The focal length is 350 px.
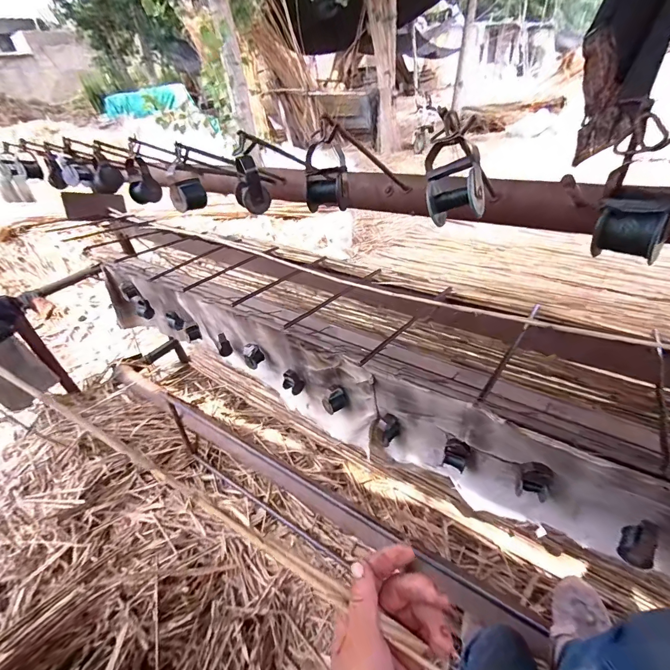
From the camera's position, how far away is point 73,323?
2257 mm

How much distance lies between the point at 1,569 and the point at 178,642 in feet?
2.048

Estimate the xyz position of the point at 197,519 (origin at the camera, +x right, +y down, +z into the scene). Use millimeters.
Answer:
(-477, 642, 1216)

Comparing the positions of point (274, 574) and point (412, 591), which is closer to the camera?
point (412, 591)

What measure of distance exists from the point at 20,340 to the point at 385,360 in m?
1.403

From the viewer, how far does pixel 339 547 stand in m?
1.102

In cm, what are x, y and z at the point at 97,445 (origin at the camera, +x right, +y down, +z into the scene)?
(-89.8, 41.7, 132.2)

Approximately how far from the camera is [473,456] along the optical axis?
72.8 centimetres

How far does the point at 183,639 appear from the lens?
902mm

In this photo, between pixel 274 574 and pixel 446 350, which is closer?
pixel 446 350

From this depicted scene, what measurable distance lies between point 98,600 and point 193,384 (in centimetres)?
99.7

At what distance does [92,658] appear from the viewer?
820 millimetres

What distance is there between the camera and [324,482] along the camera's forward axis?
4.192 ft

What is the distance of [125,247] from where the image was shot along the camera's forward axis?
152.0 centimetres

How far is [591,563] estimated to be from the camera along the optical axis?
0.962 m

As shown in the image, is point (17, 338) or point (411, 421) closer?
point (411, 421)

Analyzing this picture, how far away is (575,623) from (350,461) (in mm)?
817

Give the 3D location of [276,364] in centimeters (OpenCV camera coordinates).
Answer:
(-18.3, 9.0, 108.8)

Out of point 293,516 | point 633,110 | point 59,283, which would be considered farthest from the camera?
point 633,110

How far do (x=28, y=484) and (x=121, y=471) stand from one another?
0.302 meters

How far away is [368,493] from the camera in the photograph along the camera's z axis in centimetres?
124.4

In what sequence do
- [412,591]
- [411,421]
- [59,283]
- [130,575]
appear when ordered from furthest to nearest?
1. [59,283]
2. [130,575]
3. [411,421]
4. [412,591]

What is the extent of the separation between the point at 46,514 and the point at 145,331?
1.442 metres
